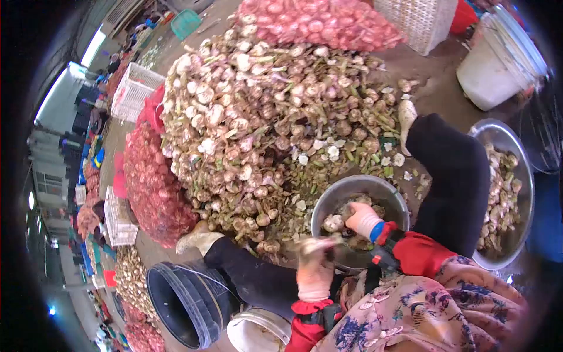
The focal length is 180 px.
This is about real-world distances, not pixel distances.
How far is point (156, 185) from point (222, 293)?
521 millimetres

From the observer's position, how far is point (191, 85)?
43.9cm

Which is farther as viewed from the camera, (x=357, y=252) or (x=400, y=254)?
(x=357, y=252)

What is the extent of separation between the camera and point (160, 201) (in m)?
0.621

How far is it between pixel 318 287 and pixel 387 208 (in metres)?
0.414

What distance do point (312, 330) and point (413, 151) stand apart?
0.592 meters

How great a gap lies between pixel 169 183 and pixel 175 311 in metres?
0.616

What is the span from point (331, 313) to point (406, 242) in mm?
211

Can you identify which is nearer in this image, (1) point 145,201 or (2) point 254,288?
(2) point 254,288

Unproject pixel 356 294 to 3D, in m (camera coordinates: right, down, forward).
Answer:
(0.130, 0.252, 0.333)

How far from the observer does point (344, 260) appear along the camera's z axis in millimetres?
651

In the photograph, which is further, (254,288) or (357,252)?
(357,252)

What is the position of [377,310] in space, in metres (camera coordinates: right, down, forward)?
(0.138, 0.226, 0.235)

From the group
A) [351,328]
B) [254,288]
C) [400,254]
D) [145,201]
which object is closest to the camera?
[351,328]

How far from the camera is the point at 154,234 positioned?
682 mm

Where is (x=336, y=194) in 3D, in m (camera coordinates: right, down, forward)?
(0.129, 0.045, 0.611)

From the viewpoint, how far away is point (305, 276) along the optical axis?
0.345 metres

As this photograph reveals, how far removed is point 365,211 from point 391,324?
281 mm

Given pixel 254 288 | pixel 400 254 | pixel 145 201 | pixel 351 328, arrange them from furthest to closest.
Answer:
pixel 145 201 → pixel 254 288 → pixel 400 254 → pixel 351 328

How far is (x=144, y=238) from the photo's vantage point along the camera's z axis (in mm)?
1101

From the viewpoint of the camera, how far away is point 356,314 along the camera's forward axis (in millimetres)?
250

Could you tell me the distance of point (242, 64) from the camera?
46.9cm

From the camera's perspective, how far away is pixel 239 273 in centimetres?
54.4
